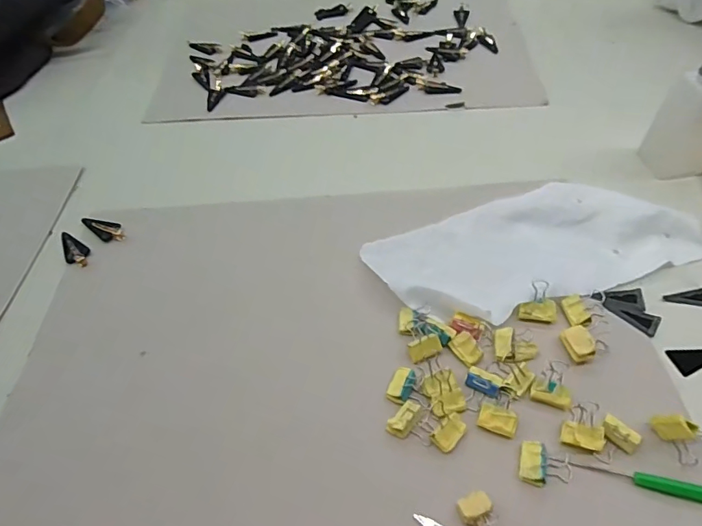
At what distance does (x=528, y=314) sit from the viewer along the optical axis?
42.9cm

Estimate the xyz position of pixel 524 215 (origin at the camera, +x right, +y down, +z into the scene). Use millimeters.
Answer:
(180, -48, 508)

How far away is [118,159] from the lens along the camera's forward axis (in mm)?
615

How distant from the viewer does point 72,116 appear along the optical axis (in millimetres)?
646

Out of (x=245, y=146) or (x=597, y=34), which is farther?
(x=597, y=34)

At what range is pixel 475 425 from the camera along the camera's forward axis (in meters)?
0.372

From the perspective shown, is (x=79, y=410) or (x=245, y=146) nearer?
(x=79, y=410)

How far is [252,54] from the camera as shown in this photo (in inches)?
29.98

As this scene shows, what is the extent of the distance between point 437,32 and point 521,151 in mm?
297

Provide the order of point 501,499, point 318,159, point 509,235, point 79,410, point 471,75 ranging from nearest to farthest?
point 501,499 → point 79,410 → point 509,235 → point 318,159 → point 471,75

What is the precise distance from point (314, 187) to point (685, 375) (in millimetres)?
423

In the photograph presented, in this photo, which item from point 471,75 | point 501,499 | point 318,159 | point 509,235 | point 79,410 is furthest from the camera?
point 471,75

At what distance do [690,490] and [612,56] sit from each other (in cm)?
60.0

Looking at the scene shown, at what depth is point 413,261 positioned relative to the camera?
476mm

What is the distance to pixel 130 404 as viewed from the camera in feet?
1.395

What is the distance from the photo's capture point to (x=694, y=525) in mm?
321

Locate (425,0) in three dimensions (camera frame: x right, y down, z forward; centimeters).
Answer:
(12.6, -45.1, 85.0)

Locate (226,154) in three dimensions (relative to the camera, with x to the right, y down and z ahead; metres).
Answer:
(-0.169, -0.145, 0.649)

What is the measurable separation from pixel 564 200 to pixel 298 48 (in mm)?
474

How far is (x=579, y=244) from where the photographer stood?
482 mm

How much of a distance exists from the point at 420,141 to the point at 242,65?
1.047ft

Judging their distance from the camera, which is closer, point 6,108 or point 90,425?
point 90,425

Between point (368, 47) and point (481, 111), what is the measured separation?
8.74 inches
